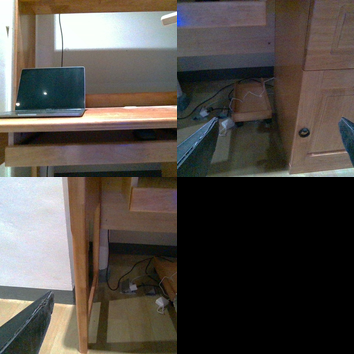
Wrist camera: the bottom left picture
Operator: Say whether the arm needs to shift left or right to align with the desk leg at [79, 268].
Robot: left
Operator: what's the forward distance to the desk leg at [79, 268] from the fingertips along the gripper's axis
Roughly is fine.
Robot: 29 centimetres
